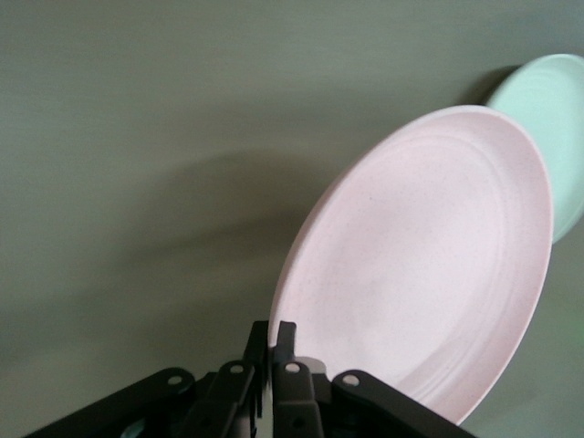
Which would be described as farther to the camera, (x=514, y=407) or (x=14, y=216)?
(x=514, y=407)

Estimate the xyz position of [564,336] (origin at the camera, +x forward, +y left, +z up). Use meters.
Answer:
(0.505, -0.388, -0.163)

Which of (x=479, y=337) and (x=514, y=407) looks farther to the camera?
(x=514, y=407)

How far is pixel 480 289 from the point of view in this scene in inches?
8.86

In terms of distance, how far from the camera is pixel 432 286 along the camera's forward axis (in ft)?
0.687

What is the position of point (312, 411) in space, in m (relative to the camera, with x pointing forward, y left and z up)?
(0.091, -0.005, -0.049)

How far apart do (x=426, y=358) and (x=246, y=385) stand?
15.6cm

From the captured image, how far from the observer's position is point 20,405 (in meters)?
0.252

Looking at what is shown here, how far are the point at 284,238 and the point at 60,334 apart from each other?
17.7cm

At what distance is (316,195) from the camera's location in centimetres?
29.6

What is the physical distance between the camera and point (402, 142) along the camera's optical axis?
16.7cm

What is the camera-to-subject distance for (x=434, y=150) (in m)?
0.177

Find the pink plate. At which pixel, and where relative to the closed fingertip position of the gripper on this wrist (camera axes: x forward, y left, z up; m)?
(423, 265), offset (0.038, -0.084, 0.038)

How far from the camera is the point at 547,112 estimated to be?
14.10 inches

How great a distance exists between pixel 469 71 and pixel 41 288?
38.7cm

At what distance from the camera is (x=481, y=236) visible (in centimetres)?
21.2

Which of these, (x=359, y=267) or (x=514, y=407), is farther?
(x=514, y=407)
